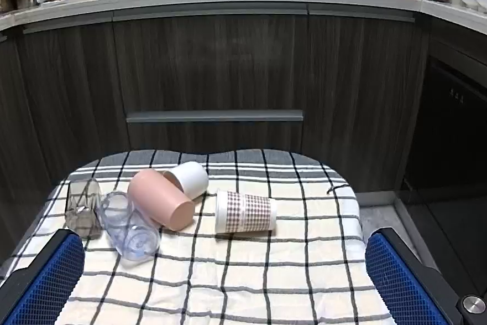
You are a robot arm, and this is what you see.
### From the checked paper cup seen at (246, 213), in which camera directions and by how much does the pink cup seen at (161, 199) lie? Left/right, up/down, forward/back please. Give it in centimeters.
Left 13.4 centimeters, up 1.6 centimeters, forward 2.5 centimeters

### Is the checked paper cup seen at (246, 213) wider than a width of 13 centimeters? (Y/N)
N

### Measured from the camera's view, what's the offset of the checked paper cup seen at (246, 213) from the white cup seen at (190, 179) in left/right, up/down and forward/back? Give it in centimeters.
Right 9.4 centimeters, down 4.1 centimeters, back 8.5 centimeters

